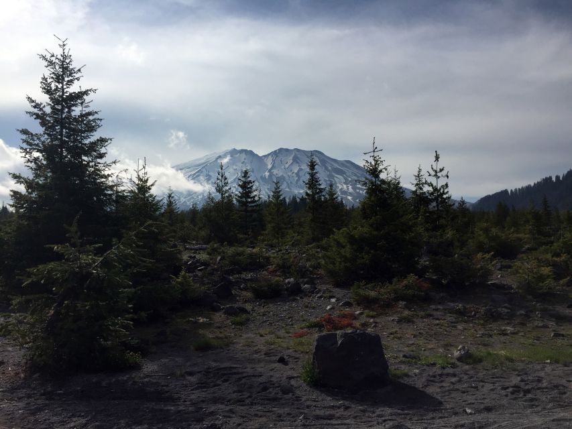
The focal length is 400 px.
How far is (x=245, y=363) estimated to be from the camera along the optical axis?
8.51 metres

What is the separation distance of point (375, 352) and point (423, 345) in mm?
3243

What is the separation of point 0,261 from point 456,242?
685 inches

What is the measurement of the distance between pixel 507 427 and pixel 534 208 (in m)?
39.9

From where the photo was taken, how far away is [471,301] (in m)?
14.1

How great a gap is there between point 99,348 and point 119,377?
0.78 m

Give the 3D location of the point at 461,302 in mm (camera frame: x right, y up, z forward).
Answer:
(6147, -3085, 14062)

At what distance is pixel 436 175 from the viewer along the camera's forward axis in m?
22.4

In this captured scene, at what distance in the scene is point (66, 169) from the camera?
13500 millimetres

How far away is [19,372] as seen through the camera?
7980mm

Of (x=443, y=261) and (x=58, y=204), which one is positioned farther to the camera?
(x=443, y=261)

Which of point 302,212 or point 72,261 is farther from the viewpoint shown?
point 302,212

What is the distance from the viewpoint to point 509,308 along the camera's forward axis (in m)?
13.2

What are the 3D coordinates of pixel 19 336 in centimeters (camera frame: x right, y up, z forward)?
(-524, -241, 791)

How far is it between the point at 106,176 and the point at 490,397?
42.5ft

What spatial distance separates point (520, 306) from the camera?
1355 centimetres

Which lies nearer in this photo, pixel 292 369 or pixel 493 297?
pixel 292 369

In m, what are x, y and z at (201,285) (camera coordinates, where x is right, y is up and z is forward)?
(-3.52, -2.98, 16.77)

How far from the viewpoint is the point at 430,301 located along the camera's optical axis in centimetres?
1430

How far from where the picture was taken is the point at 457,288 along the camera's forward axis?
51.3ft

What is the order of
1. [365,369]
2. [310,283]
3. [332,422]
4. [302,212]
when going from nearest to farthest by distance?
1. [332,422]
2. [365,369]
3. [310,283]
4. [302,212]

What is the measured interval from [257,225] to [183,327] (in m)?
28.5

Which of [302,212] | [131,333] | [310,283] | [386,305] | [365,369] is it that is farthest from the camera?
[302,212]
